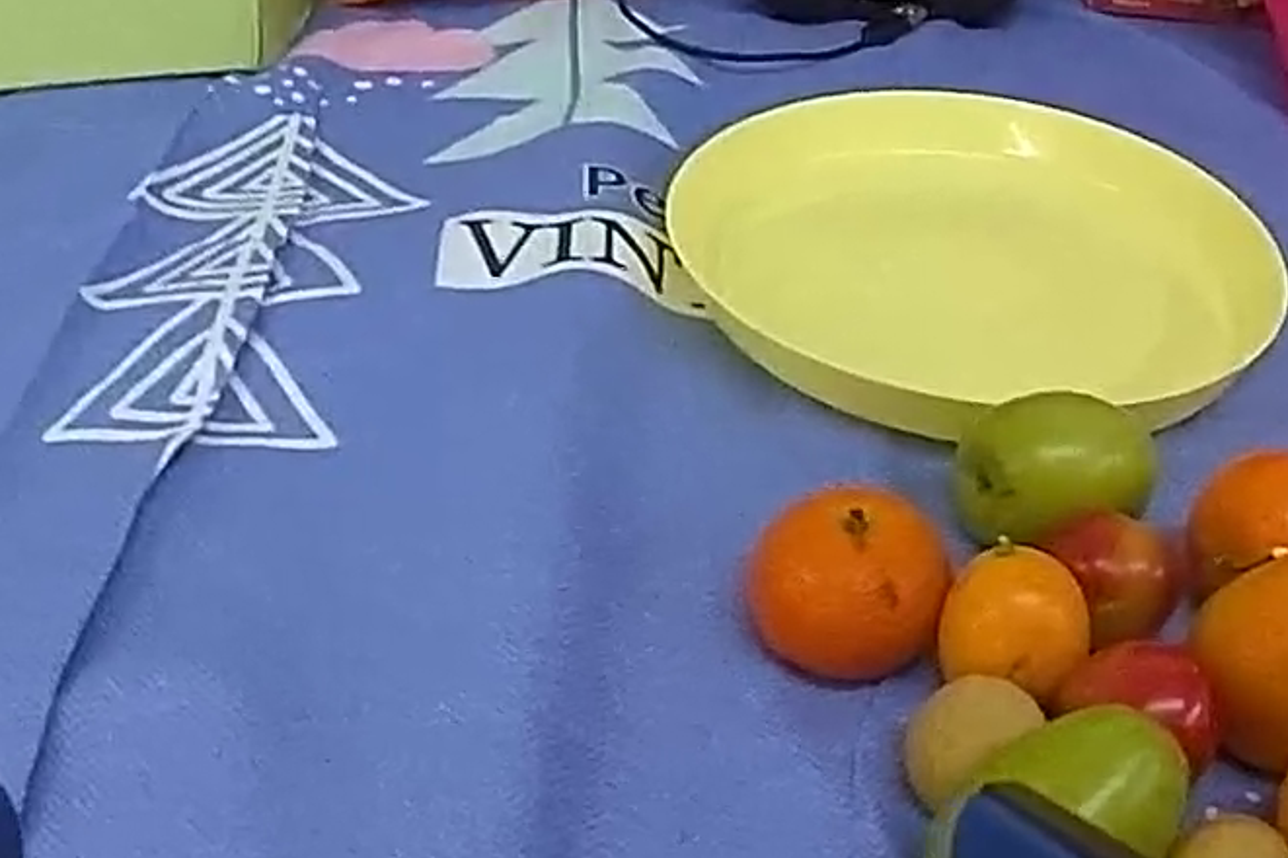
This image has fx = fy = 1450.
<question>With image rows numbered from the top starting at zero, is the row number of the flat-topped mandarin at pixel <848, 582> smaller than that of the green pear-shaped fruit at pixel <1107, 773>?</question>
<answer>Yes.</answer>
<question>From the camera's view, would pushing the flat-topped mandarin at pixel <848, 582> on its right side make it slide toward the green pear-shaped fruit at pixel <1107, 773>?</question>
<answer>No.</answer>
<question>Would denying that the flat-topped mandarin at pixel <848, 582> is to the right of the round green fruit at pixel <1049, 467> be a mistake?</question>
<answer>No.</answer>
